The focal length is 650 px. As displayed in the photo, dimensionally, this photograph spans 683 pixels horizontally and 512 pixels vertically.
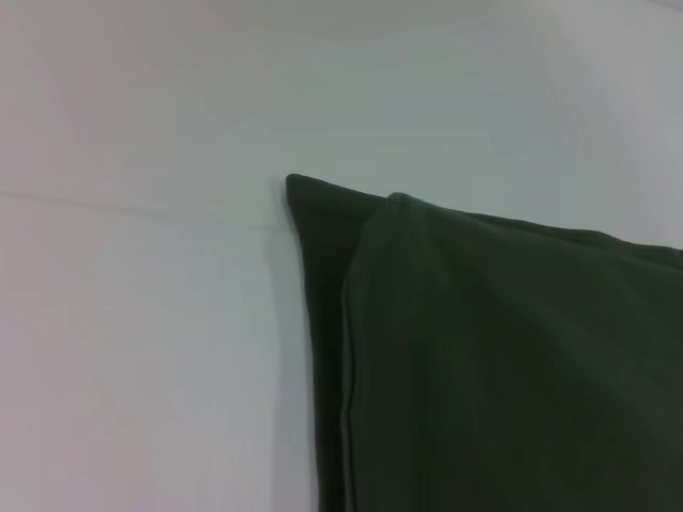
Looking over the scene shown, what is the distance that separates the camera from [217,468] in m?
0.211

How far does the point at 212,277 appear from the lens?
272 millimetres

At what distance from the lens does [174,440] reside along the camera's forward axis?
214 millimetres

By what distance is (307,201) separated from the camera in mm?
329

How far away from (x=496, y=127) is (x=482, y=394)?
0.811 ft

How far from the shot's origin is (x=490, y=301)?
1.020 feet

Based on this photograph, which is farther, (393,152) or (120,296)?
(393,152)

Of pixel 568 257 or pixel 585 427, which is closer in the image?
pixel 585 427

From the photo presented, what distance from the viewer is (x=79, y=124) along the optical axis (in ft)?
1.050

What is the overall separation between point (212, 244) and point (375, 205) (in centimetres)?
9.6

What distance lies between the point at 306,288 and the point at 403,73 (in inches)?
9.97

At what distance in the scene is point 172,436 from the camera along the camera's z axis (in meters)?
0.214

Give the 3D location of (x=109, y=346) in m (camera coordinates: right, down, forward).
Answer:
(-0.080, 0.031, 0.232)

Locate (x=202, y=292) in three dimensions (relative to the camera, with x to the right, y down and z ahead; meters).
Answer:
(-0.053, 0.013, 0.263)

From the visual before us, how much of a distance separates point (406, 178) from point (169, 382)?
0.196m

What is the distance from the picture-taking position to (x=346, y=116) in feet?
1.327

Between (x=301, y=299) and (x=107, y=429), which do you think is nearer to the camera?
(x=107, y=429)

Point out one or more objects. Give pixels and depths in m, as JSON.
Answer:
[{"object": "shirt", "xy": [502, 363], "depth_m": 0.285}]
